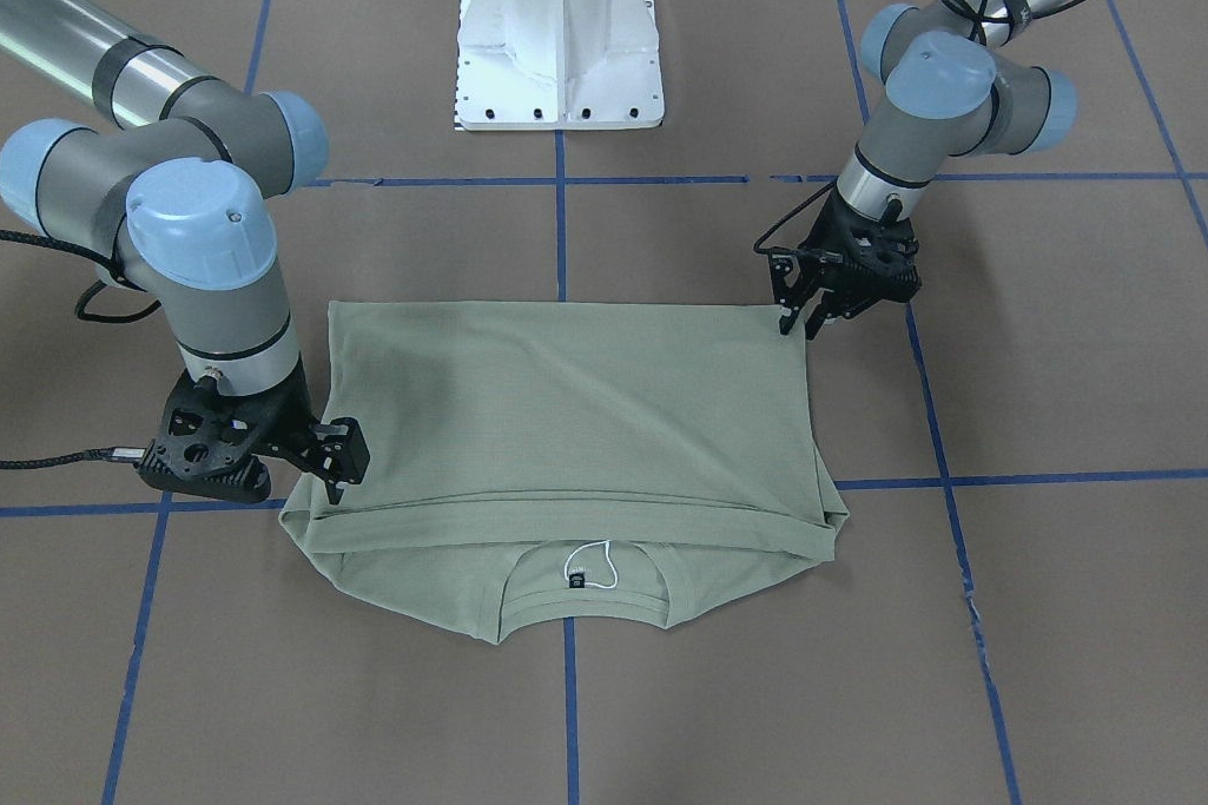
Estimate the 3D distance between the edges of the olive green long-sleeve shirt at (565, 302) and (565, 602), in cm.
32.8
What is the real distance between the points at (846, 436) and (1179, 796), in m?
0.44
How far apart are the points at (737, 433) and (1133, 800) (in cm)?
49.0
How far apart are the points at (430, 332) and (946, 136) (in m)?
0.55
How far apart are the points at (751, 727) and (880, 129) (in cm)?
54.8
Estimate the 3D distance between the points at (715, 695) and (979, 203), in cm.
68.1
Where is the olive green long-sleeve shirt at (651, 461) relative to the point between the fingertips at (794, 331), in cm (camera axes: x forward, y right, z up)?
-6.3, -16.3, -13.9
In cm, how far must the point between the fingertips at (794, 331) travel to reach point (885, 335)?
11.0
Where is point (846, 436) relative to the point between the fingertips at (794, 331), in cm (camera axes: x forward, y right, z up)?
-3.0, 5.0, -11.5
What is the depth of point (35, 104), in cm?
101.2
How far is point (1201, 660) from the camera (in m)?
0.79
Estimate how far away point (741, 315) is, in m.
0.92
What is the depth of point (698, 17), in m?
1.13
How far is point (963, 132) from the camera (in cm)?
68.3
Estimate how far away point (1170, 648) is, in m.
0.80
